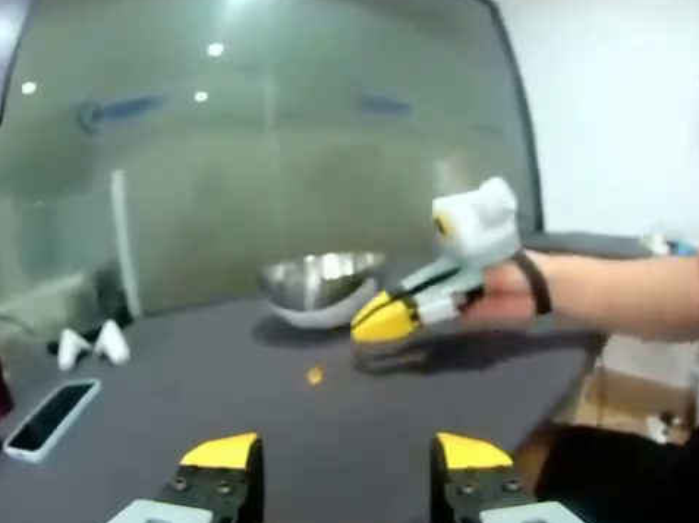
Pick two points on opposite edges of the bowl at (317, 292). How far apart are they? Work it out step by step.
Physical size ≈ 15.3 cm
Edge pixels: (266, 298), (379, 284)
Size in the image = sqrt((379 - 266)^2 + (298 - 284)^2) = 114 px
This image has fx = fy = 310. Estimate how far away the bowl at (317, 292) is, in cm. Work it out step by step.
Distance = focal length * physical size / size in the image = 310 * 15.3 / 114 = 41.6 cm
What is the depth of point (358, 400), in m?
0.263
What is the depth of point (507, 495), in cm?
6.2
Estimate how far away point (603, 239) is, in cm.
98.6
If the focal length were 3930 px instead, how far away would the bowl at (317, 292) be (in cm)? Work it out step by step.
Distance = focal length * physical size / size in the image = 3930 * 15.3 / 114 = 527.4 cm
